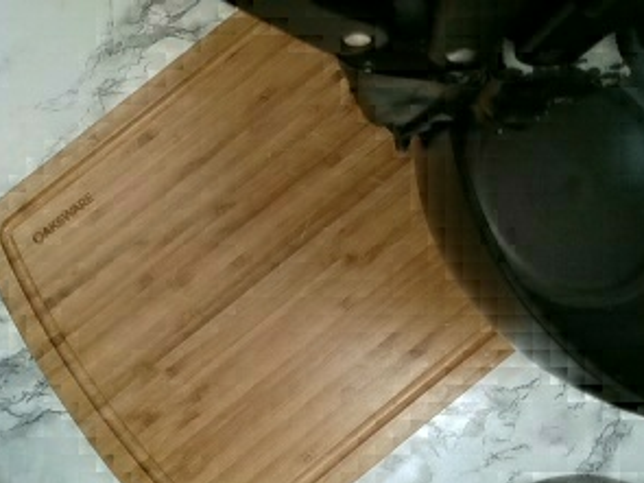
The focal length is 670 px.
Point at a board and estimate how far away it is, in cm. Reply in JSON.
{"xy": [256, 333], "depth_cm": 44.1}
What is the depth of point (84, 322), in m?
0.451
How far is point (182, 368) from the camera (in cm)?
44.1
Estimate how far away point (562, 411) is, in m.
0.427
